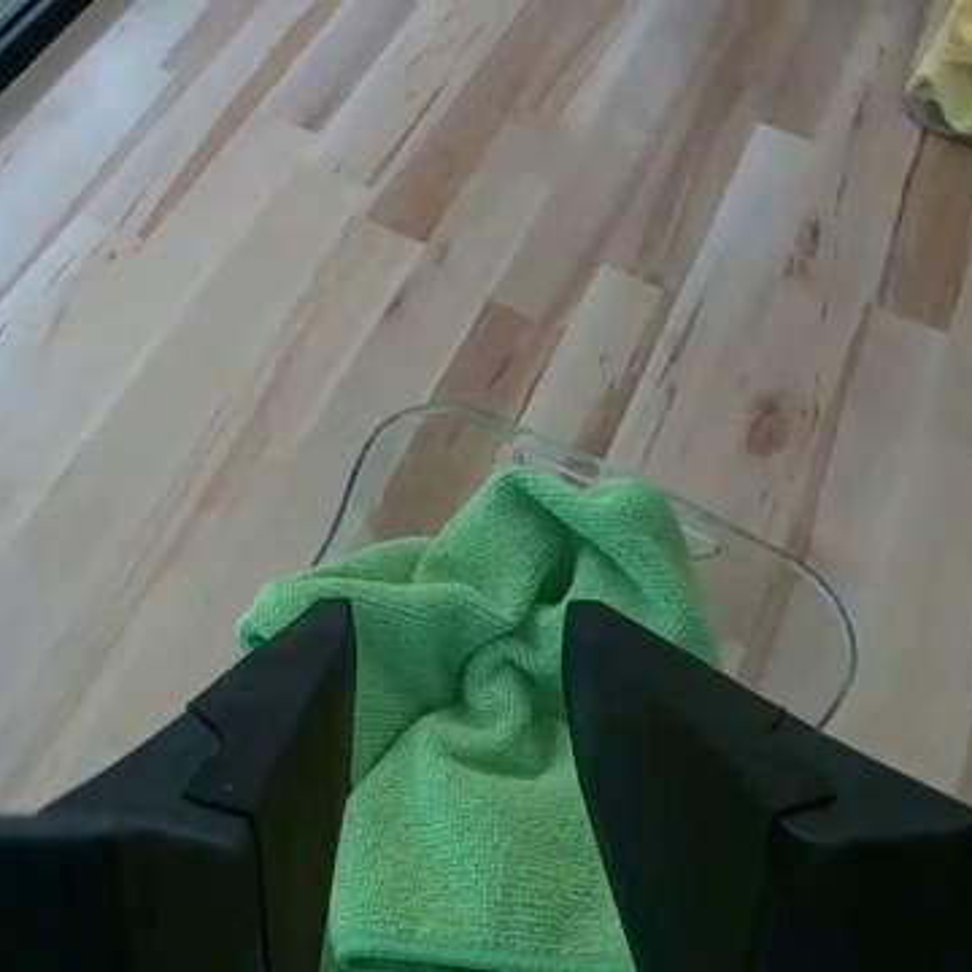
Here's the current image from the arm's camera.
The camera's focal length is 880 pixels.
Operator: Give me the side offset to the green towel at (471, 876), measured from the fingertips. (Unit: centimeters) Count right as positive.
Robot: 1.1
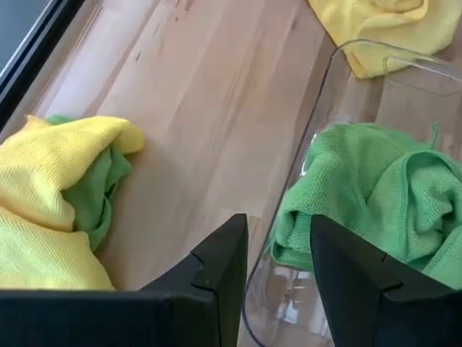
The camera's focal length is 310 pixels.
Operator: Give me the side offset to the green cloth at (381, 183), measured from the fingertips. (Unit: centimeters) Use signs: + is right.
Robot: 9.6
